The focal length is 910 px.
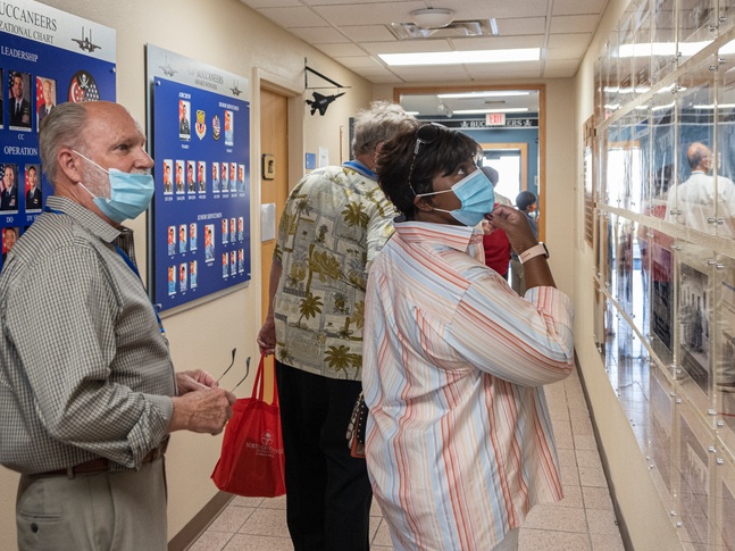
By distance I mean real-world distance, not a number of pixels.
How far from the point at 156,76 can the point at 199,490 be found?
1.85 meters

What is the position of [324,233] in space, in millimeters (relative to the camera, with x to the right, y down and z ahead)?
(-142, -138, 2987)

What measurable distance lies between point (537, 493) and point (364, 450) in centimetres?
50

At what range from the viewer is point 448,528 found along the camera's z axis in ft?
6.22

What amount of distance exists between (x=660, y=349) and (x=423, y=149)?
1.07m

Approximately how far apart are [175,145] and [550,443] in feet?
7.35

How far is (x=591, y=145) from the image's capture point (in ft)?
19.3

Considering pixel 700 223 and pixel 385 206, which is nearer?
pixel 700 223

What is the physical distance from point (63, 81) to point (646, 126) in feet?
6.02

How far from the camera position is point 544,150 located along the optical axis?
8.94 m

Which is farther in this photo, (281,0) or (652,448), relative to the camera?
(281,0)

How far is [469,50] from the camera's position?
21.9ft

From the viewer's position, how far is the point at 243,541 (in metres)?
3.96

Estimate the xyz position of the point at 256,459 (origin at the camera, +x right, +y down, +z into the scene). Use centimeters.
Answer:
(-38, 62, 306)

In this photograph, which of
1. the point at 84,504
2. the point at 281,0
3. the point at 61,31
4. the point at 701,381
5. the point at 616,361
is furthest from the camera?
the point at 281,0

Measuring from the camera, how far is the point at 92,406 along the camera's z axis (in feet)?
5.36

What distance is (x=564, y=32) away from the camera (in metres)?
5.92

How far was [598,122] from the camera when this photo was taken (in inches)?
203

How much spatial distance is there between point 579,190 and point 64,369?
20.7 ft

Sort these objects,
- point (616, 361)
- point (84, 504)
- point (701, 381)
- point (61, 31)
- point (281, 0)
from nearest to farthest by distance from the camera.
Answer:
point (84, 504) < point (701, 381) < point (61, 31) < point (616, 361) < point (281, 0)

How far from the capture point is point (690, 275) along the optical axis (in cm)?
219

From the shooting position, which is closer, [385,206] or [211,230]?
[385,206]

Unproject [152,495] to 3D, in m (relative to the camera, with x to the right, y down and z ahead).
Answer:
(-0.45, 0.47, 1.90)
